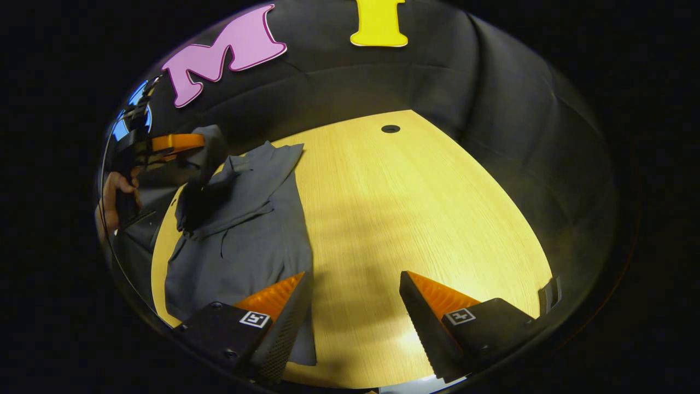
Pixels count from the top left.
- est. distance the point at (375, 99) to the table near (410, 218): 44.9 cm
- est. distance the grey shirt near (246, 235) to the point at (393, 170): 32.3 cm
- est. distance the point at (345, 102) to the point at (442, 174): 37.9 cm
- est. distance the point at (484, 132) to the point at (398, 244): 52.3 cm
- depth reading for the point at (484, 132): 40.5 cm
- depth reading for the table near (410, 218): 25.4 cm
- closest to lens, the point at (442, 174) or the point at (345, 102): the point at (442, 174)
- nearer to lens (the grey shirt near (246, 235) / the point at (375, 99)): the grey shirt near (246, 235)
